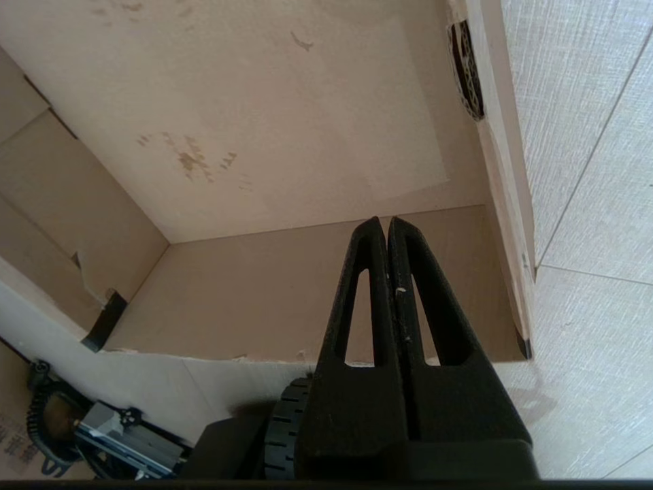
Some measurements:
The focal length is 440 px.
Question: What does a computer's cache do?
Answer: It keeps frequently used data close at hand so it can be accessed faster.

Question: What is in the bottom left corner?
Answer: Some equipment with a coiled black cable.

Question: I'd like to know which is nearer the camera: the surface at 415,160 or the surface at 20,433.
Answer: Looks like the surface at 415,160.

Question: quick check: the box at 252,102 or the surface at 139,167 closer to cam?
Answer: I'd say the box at 252,102.

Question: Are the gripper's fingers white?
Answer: No, they're black.

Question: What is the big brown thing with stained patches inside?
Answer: It's an open cardboard box.

